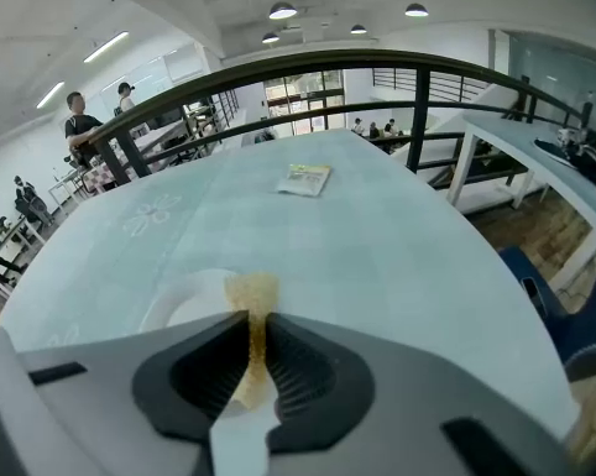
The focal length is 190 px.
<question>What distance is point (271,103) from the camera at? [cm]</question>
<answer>Point (271,103) sits about 571.2 centimetres away.</answer>
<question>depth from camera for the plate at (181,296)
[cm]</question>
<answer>The camera is 19.6 centimetres from the plate at (181,296).</answer>
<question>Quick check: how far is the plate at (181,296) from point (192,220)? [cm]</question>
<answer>They're about 16.5 centimetres apart.</answer>
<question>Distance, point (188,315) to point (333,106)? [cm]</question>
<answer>It's about 85.8 centimetres.</answer>
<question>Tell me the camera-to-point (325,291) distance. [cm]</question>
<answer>It's about 20.0 centimetres away.</answer>
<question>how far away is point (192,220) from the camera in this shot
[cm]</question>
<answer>The depth is 30.9 centimetres.</answer>
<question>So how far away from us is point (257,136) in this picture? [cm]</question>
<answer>Looks like 644.2 centimetres.</answer>
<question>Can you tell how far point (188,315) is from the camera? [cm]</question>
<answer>18.4 centimetres.</answer>
